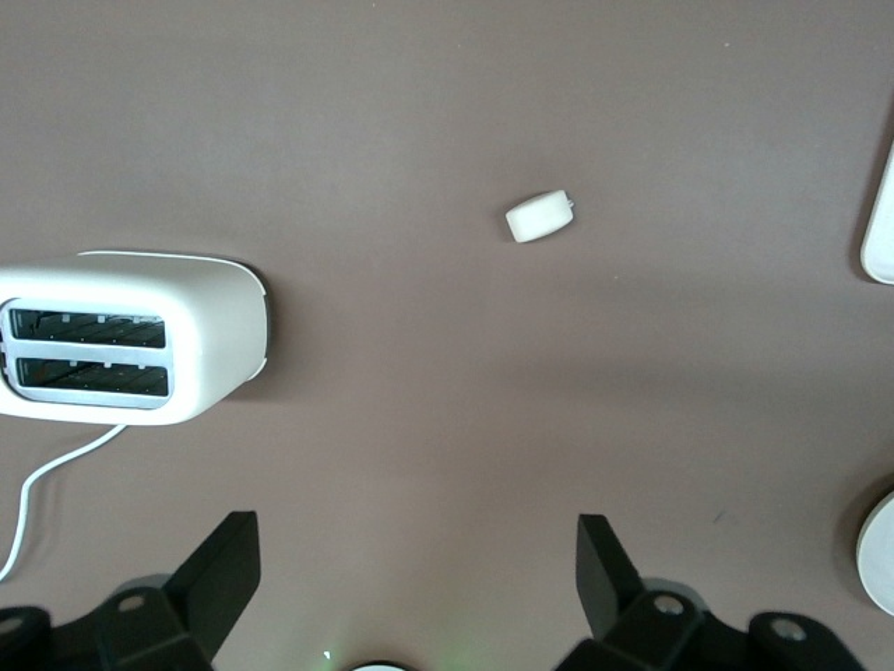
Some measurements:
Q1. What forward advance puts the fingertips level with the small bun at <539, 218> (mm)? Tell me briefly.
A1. 385 millimeters more.

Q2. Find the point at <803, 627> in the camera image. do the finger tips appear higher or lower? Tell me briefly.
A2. The finger tips are higher in the camera image.

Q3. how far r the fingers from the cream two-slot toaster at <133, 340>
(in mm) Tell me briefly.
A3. Estimated at 410 millimeters.

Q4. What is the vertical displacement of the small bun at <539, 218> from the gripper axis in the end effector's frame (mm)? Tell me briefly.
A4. Around 150 millimeters up, I think.

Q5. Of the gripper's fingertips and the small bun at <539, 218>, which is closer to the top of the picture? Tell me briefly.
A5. The small bun at <539, 218> is nearer the top of the picture than the gripper's fingertips.

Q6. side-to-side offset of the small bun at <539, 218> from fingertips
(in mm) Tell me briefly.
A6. Probably 97 millimeters to the right.

